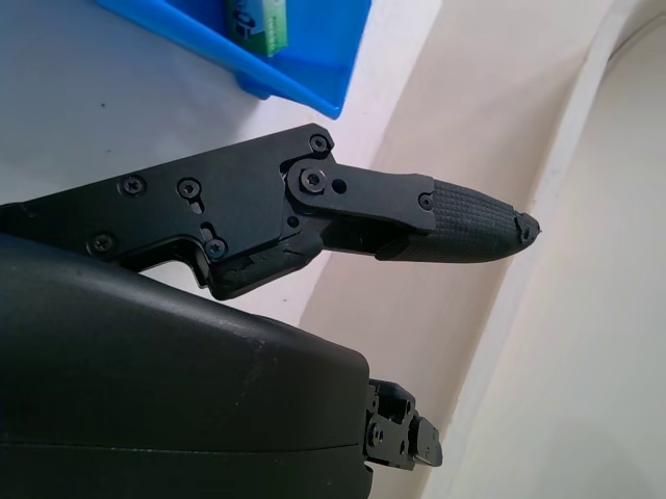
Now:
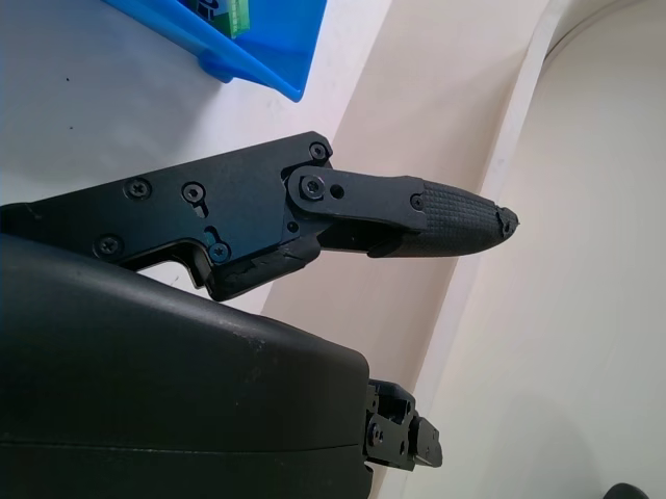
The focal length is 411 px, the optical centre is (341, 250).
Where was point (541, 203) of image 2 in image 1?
[602, 216]
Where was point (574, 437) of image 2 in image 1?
[641, 477]
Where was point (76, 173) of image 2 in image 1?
hidden
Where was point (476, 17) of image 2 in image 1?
[530, 19]
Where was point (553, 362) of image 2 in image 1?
[614, 391]
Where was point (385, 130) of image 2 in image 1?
[431, 140]
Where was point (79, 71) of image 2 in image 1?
[117, 95]
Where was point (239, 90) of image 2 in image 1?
[278, 108]
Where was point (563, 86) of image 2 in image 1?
[629, 89]
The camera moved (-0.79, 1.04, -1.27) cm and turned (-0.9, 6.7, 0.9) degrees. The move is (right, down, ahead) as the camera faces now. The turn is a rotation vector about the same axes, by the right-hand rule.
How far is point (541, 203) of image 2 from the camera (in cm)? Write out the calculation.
In image 1: (602, 216)
Lens distortion: small
Without the rotation = (602, 216) rotated by (0.9, -6.7, -0.9) degrees = (539, 208)
Disparity in y = 208 − 203 = 5 px, too small to triangulate
Depth by eye ≈ 66.8 cm
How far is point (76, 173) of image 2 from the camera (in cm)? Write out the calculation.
In image 1: hidden, so can't triangulate
Depth by eye ≈ 23.1 cm
